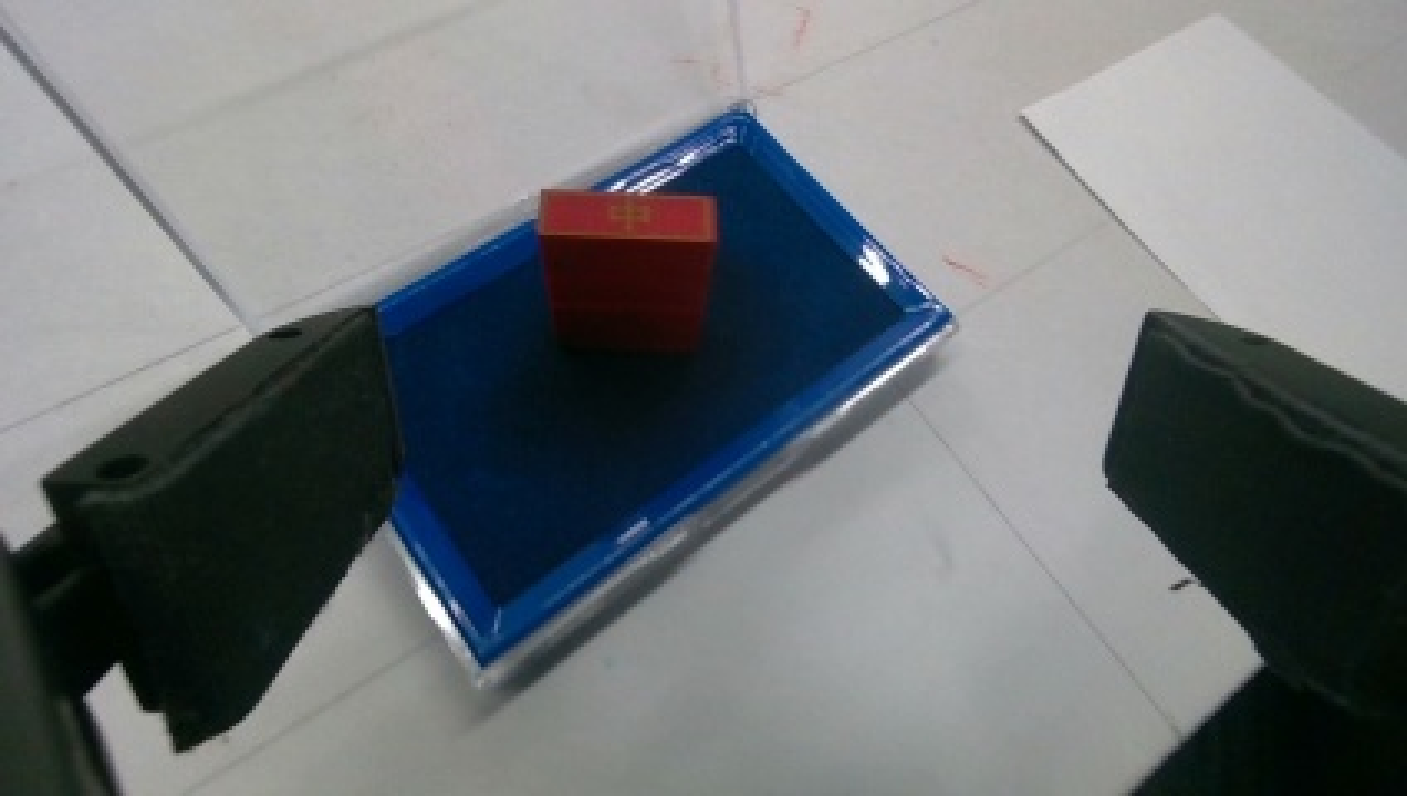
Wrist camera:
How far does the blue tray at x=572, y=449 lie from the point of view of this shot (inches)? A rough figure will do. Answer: about 6 inches
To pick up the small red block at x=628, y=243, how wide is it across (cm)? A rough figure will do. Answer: about 3 centimetres
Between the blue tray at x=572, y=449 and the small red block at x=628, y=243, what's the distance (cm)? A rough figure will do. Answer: about 5 centimetres
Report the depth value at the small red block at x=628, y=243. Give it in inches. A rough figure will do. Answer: about 5 inches
